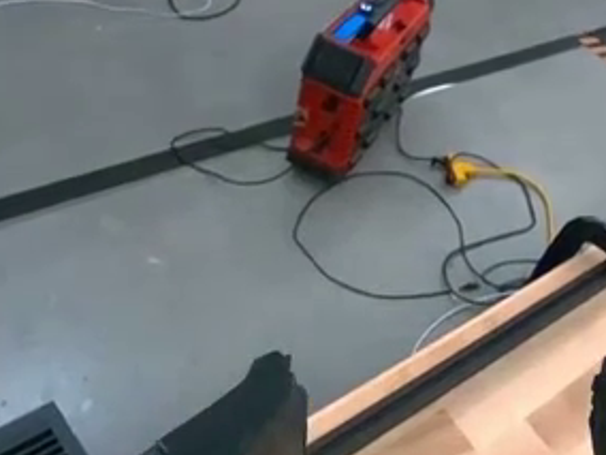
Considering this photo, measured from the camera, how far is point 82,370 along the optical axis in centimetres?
143.9

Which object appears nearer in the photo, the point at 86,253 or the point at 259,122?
the point at 86,253

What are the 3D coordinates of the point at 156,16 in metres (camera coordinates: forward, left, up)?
(2.279, 0.448, 0.660)

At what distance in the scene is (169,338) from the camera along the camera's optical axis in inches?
59.60

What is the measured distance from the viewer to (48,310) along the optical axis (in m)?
1.521

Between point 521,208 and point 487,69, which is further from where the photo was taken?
point 487,69

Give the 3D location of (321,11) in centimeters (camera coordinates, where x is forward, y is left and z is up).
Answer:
(246.2, -7.2, 74.8)

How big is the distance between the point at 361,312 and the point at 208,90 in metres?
0.853

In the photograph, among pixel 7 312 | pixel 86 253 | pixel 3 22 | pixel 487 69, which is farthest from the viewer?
pixel 487 69

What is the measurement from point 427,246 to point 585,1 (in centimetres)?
173.4

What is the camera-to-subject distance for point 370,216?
6.037ft

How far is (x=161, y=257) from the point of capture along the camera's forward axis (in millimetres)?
1653

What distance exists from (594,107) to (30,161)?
180.5 cm

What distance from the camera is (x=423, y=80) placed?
230.1 centimetres

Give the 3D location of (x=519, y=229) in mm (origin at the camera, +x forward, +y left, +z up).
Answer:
(1896, -613, -6)

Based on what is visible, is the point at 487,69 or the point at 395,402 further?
the point at 487,69

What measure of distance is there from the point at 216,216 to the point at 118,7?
0.909 metres

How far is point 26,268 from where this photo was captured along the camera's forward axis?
5.197ft

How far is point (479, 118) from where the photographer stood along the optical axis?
7.236 ft

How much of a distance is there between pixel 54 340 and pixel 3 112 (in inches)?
28.26

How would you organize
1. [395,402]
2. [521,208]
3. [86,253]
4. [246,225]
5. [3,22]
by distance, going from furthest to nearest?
[3,22] → [521,208] → [246,225] → [86,253] → [395,402]

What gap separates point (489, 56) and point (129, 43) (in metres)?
1.220

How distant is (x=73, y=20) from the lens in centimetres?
220.0
